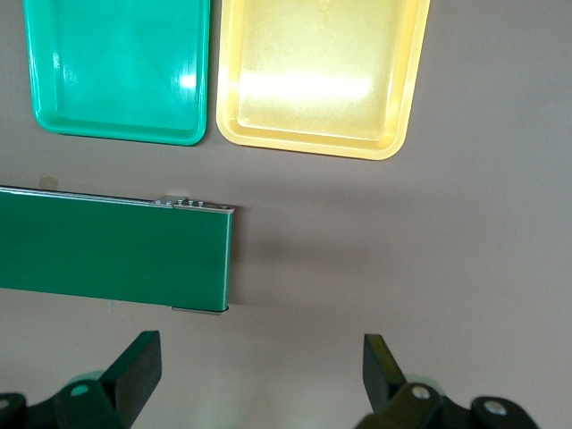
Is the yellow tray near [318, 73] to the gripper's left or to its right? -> right
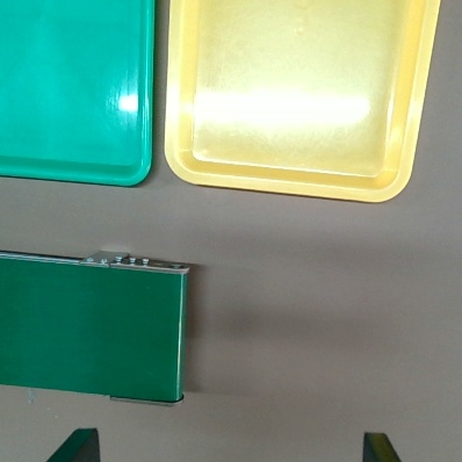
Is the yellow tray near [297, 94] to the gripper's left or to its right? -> right
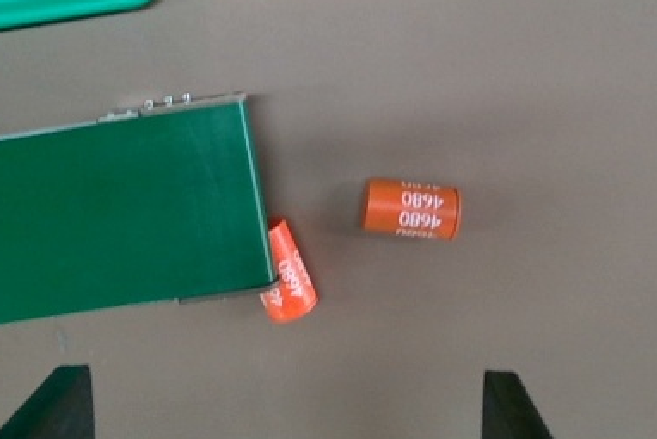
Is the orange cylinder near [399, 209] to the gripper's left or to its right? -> right
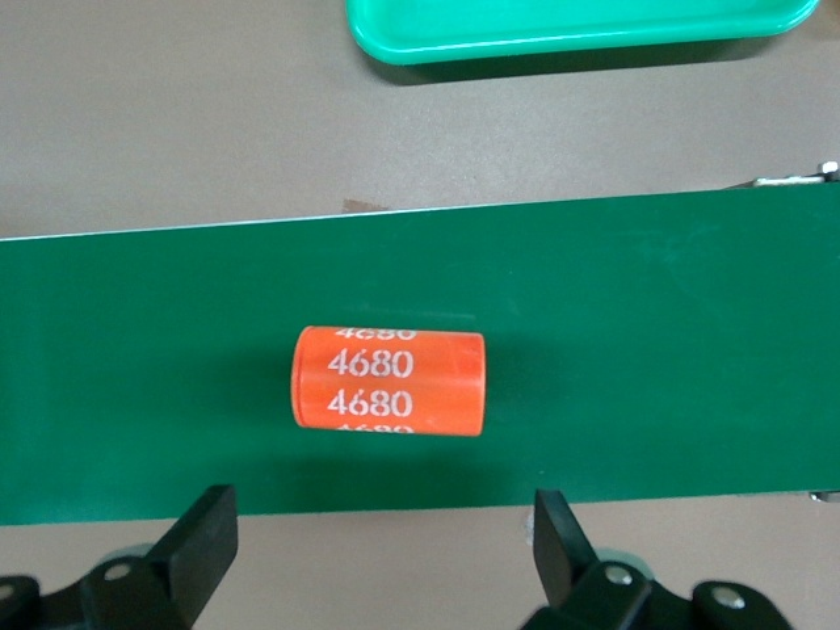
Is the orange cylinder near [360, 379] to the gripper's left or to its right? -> left
